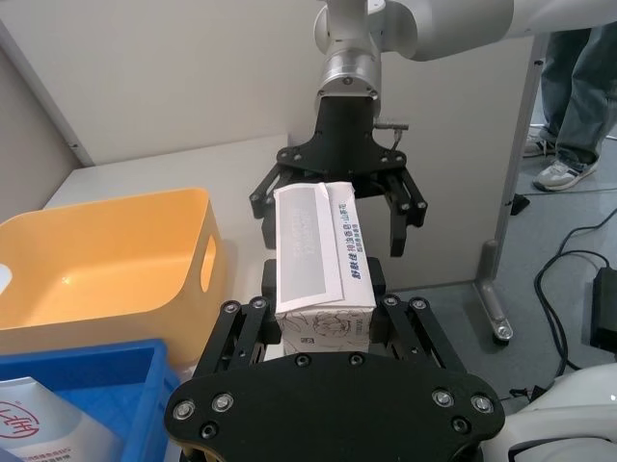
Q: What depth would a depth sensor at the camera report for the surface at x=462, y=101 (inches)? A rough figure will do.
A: 29
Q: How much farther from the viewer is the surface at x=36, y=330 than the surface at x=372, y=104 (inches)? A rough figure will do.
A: 2
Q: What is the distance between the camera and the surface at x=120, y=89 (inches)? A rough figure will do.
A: 28
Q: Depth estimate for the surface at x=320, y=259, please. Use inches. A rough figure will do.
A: 6
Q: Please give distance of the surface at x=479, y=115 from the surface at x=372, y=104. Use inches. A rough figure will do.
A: 23
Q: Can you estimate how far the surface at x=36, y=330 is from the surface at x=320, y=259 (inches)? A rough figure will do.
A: 13
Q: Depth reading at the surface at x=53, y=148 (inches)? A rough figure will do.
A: 29
